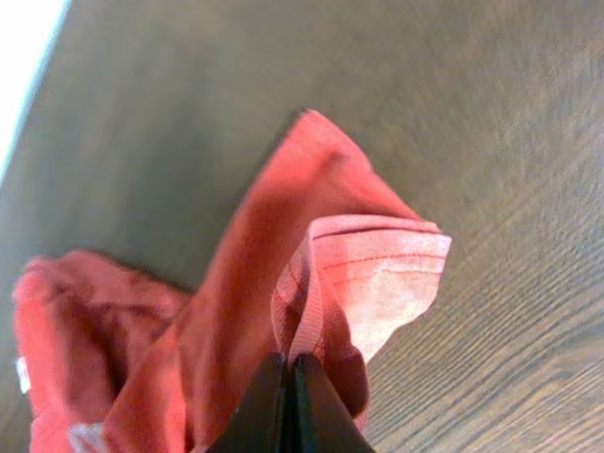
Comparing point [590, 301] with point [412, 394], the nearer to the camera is point [590, 301].
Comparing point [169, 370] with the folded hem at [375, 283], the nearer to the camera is the folded hem at [375, 283].
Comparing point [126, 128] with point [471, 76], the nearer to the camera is point [471, 76].
